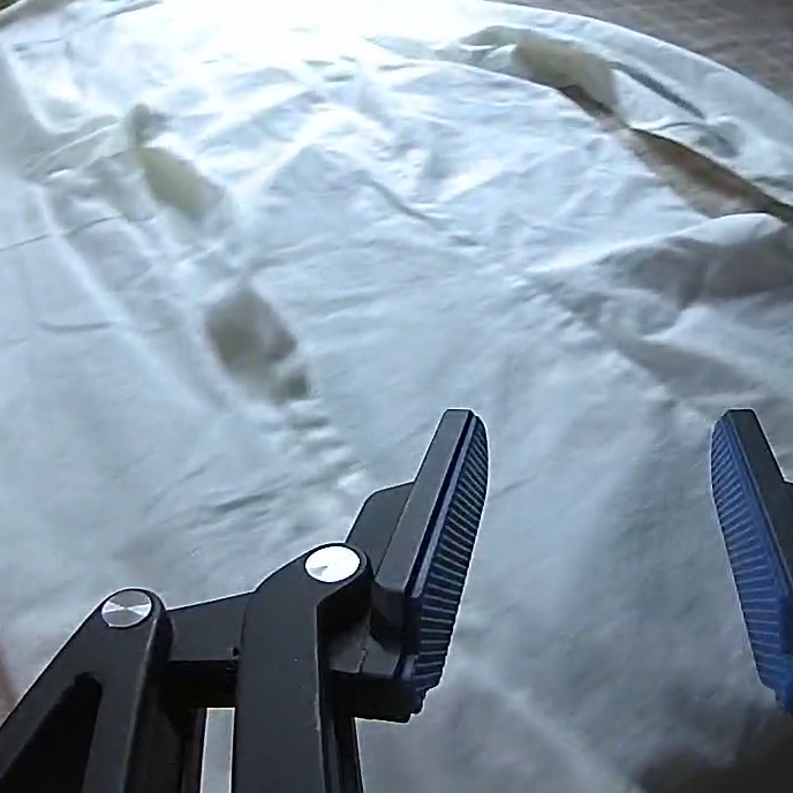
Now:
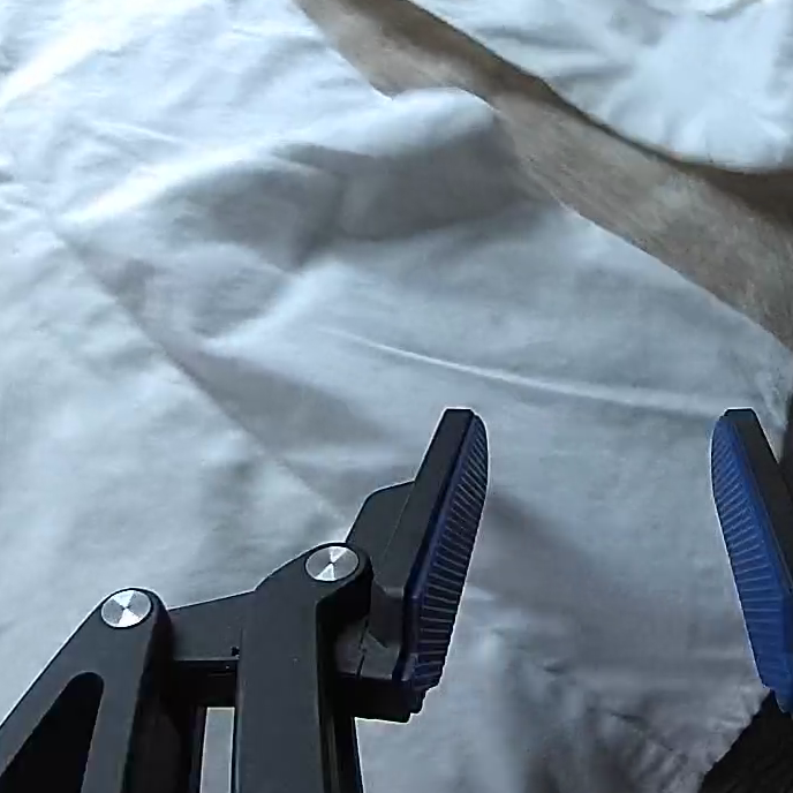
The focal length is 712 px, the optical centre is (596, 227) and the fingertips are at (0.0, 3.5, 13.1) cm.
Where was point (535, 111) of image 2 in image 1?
out of view
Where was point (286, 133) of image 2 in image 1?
[662, 232]
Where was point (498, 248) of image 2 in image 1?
[791, 304]
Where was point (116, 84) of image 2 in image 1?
[531, 195]
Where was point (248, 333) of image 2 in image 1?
[665, 334]
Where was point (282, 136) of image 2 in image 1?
[664, 233]
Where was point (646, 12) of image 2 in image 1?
out of view
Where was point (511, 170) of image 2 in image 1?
out of view
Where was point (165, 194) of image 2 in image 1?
[601, 259]
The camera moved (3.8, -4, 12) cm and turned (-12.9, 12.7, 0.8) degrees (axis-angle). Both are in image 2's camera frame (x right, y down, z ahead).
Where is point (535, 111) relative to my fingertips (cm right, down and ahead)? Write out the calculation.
Same point in image 1: out of view, so can't triangulate
Depth by eye: about 21.6 cm
Right of the camera = (x - centre x) * depth / focal length = (535 - 596) * 21.6 / 712 = -1.9 cm
Down from the camera = (y - centre y) * depth / focal length = (111 - 227) * 21.6 / 712 = -3.5 cm
Offset = (right, down, depth) - fingertips = (-1.9, -3.5, 21.6) - (0.0, 3.5, 13.1) = (-1.9, -7.0, 8.5) cm
Between the fingers? no
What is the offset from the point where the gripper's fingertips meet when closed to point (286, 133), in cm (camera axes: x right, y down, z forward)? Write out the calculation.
Same point in image 1: (662, 232)
Lens distortion: too large to triangulate
Depth by eye: about 15.6 cm
Right of the camera: about -7.4 cm
Down from the camera: about -2.2 cm
Offset = (right, down, depth) - fingertips = (-7.4, -2.2, 15.6) - (0.0, 3.5, 13.1) = (-7.4, -5.7, 2.5) cm
Between the fingers? no
